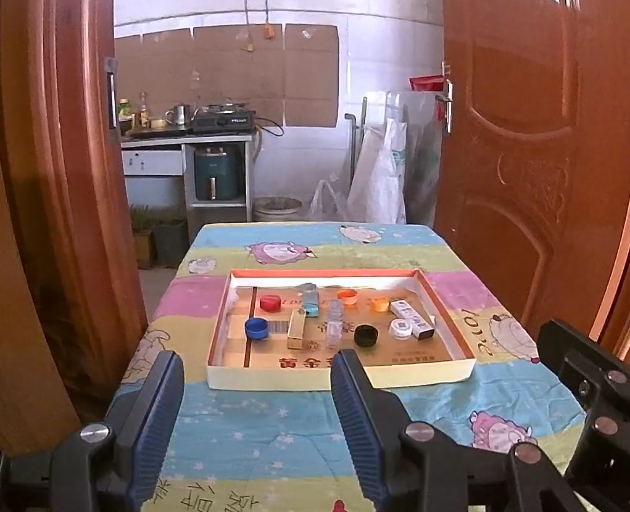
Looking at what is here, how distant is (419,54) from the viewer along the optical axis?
84.10 inches

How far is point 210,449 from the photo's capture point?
0.991 ft

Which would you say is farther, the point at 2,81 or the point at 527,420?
the point at 527,420

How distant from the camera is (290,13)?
197.3cm

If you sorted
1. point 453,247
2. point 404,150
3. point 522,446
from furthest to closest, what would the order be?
1. point 404,150
2. point 453,247
3. point 522,446

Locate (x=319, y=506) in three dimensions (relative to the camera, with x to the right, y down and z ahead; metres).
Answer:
(0.011, 0.202, 0.260)

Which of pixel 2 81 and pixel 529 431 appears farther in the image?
pixel 529 431

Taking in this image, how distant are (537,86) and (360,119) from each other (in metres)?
1.637

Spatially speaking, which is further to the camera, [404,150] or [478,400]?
[404,150]

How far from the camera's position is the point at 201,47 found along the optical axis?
199.3cm

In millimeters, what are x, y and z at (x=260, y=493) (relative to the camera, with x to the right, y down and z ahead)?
(-39, 196, 266)

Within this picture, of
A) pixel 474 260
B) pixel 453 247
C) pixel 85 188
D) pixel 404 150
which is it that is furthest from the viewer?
pixel 404 150

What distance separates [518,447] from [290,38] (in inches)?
94.40

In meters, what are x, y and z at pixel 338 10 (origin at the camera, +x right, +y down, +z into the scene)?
(0.197, -1.511, 1.987)

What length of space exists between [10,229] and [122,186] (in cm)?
20.2

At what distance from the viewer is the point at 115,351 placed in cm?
38.2

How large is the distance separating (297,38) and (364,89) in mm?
525

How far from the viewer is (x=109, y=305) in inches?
14.75

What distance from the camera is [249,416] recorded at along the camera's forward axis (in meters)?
0.346

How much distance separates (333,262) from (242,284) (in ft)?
0.593

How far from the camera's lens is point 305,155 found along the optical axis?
2.278m

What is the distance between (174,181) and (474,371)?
6.546 ft

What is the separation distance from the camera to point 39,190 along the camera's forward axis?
267 millimetres
